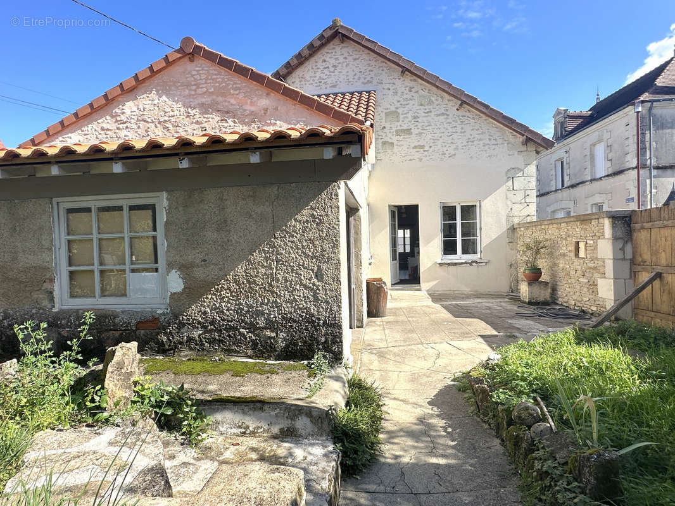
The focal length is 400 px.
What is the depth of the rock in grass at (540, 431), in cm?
276.4
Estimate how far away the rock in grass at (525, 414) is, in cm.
298.6
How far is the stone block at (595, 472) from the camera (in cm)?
213.5
